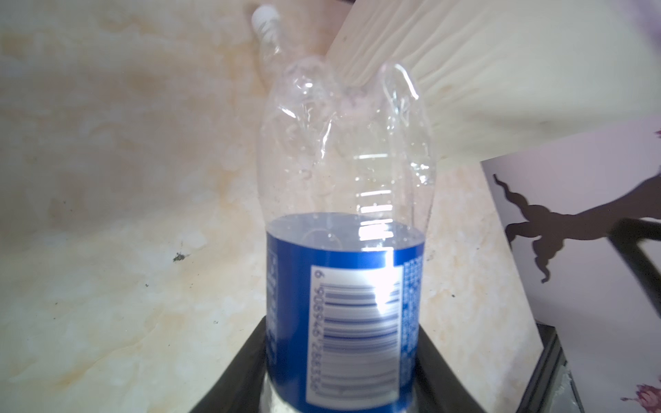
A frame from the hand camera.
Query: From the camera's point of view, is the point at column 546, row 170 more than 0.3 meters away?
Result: yes
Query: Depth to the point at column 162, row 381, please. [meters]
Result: 0.170
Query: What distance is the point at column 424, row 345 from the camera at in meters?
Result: 0.073
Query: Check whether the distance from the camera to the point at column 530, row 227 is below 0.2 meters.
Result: no
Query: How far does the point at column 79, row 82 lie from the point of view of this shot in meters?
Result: 0.180
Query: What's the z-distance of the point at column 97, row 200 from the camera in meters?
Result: 0.172
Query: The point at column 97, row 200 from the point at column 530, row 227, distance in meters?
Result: 0.724
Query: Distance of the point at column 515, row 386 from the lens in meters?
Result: 0.407
